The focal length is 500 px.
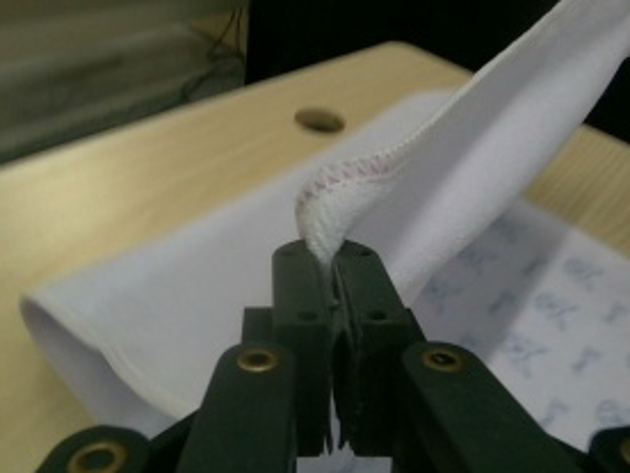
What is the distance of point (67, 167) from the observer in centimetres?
35.6

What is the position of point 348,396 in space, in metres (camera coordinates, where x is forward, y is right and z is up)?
(0.083, 0.005, -0.027)

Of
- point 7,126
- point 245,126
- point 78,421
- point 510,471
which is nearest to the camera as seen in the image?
point 510,471

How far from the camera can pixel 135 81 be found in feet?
5.960

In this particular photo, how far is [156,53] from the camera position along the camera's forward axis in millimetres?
1995

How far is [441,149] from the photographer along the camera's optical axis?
0.163 meters

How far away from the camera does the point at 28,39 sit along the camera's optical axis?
4.228 ft

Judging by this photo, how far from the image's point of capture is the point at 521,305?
340 mm

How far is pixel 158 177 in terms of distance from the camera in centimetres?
36.7

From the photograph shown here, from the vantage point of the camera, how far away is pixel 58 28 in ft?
4.391

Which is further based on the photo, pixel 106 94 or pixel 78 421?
pixel 106 94

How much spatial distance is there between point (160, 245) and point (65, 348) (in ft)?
0.296

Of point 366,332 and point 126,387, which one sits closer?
point 366,332

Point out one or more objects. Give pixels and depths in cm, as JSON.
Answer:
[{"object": "stitched hem", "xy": [327, 220], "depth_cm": 11.5}]

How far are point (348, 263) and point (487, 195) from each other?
0.293 ft

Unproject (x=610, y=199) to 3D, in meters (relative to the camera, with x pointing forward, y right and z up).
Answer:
(0.462, 0.261, 0.032)

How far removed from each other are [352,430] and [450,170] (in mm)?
108

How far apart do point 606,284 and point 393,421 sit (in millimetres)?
353
